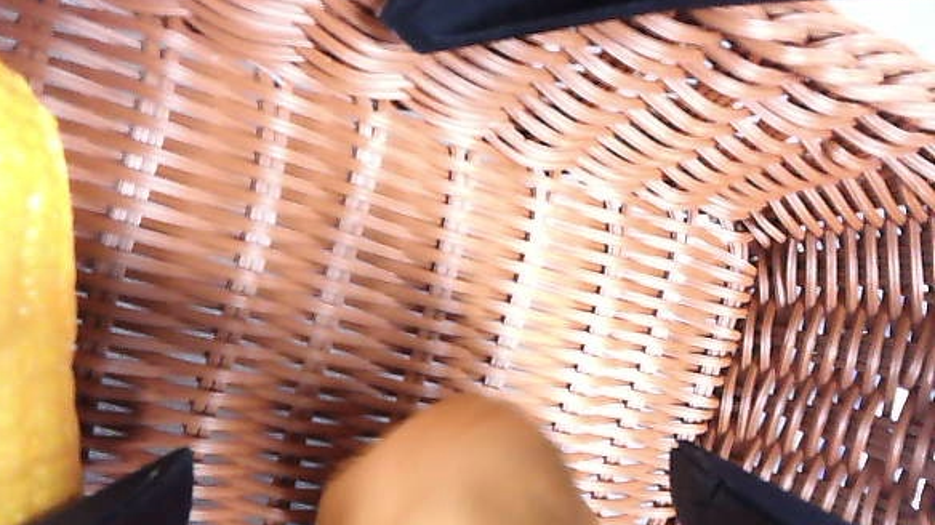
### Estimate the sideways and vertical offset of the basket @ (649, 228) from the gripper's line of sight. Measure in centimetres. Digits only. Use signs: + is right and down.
+5.8, -2.6

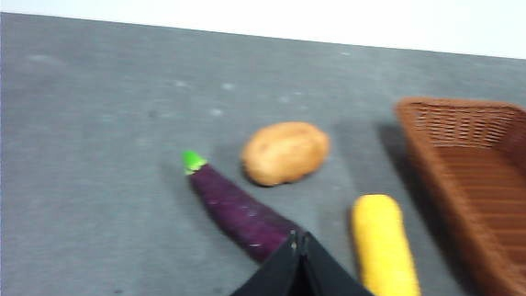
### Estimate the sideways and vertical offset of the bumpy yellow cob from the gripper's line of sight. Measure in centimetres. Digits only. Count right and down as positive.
+6.9, +12.3

